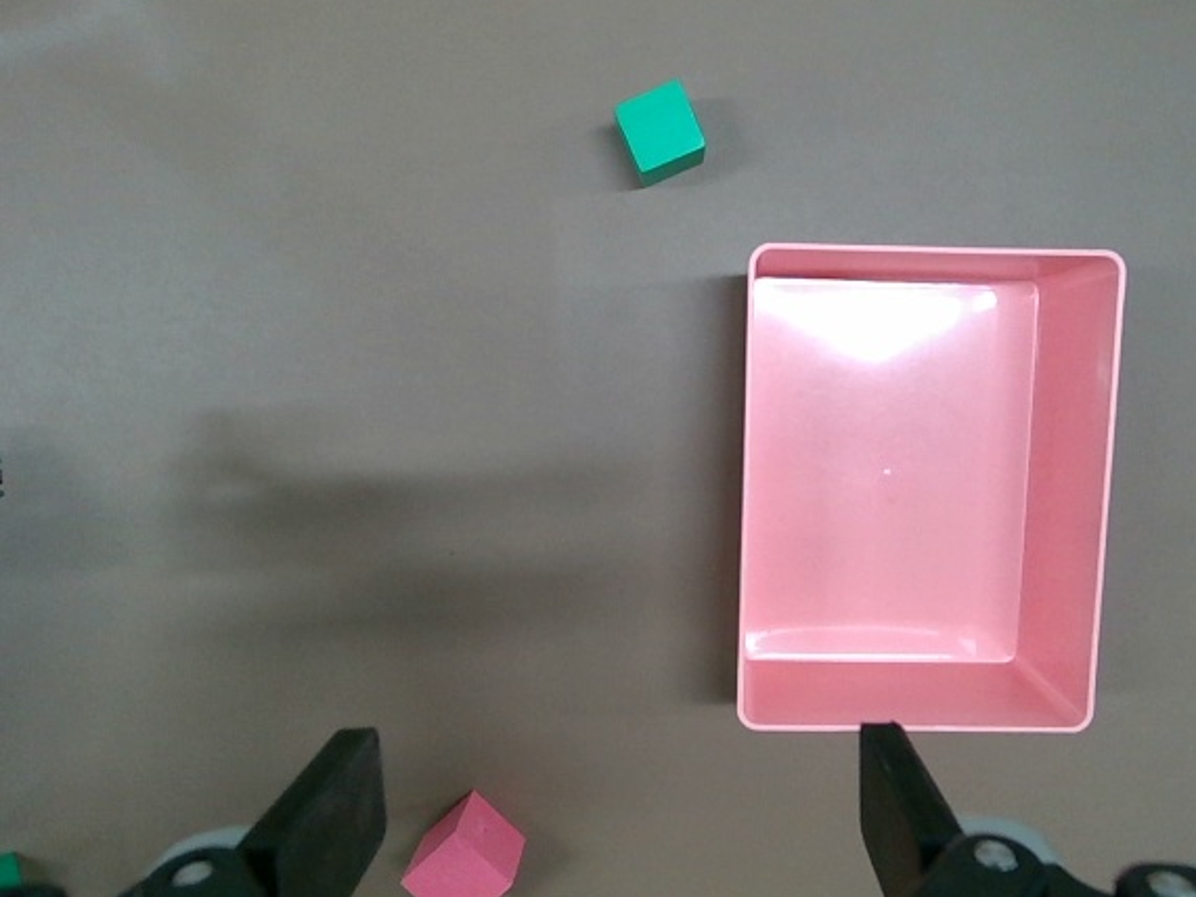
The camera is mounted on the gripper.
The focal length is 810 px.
(1) I'm about to grab the green cube located at [658, 122]. How wide is it? Answer in centimeters. A rough figure will do.
Solution: Roughly 5 cm
(2) Between the green cube located at [658, 122] and the pink cube located at [463, 868], what's the distance? Answer in centimeters. A rough figure will do.
Solution: Roughly 56 cm
